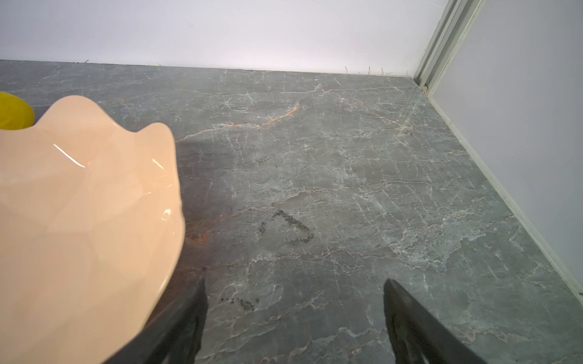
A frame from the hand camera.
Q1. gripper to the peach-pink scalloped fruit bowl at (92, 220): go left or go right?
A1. Left

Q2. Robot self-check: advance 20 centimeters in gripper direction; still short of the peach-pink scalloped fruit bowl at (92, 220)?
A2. No

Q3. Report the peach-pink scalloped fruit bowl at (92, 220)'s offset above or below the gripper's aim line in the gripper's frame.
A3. Down 2.1 centimeters

